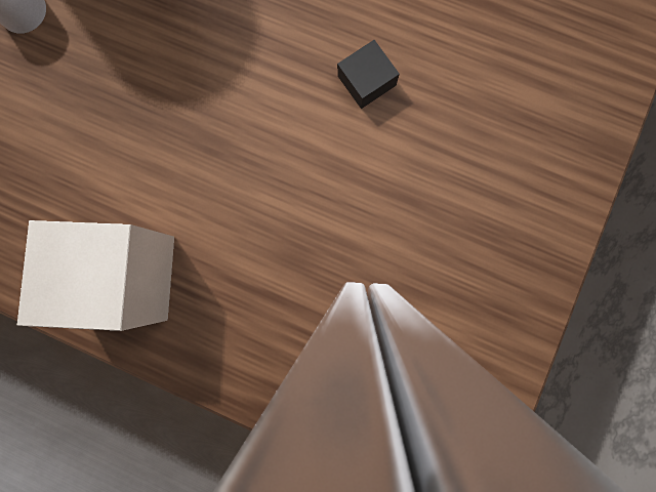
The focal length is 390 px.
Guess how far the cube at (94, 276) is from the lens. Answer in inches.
5.5
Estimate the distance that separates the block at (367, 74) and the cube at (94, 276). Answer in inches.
5.4
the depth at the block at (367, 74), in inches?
6.8
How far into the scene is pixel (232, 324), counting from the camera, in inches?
6.9
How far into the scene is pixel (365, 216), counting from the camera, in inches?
7.0
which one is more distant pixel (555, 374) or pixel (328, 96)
pixel (555, 374)
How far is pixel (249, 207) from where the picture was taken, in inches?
7.1
